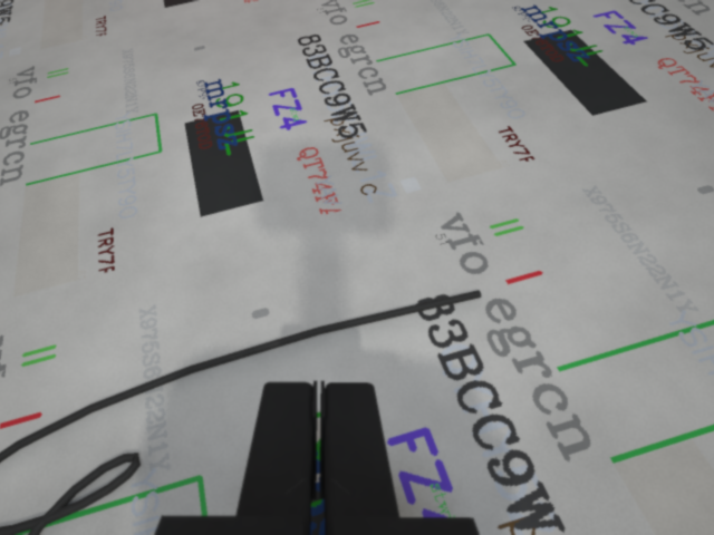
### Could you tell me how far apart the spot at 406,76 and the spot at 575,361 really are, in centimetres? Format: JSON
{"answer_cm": 18.2}

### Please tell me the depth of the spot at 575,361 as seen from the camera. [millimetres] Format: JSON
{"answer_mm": 187}

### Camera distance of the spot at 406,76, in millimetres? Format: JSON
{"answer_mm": 286}

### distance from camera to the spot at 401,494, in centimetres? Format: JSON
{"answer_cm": 16.2}

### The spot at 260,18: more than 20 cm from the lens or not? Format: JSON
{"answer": true}

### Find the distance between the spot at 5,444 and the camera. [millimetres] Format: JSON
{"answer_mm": 173}

